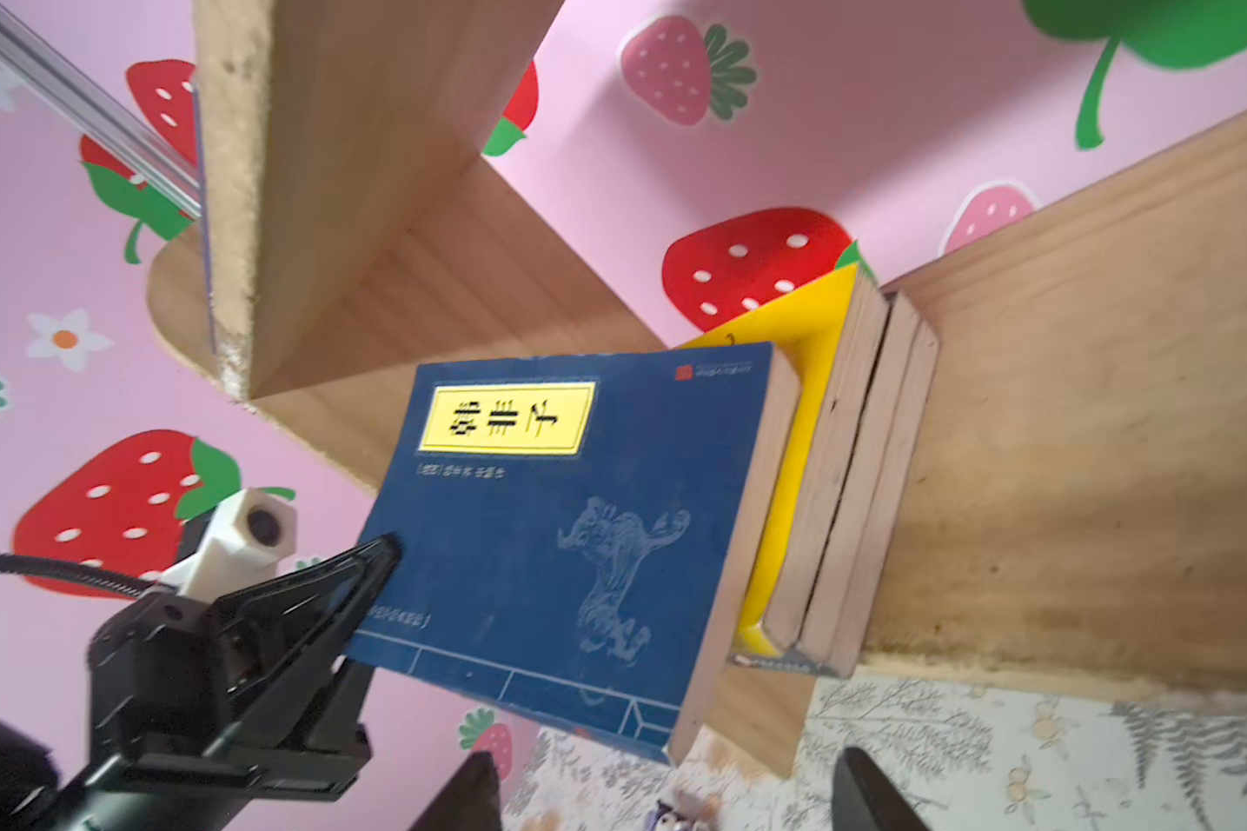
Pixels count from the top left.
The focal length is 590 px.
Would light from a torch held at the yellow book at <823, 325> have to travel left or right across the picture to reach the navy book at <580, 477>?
Left
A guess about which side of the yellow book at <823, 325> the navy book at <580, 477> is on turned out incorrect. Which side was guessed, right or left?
Right
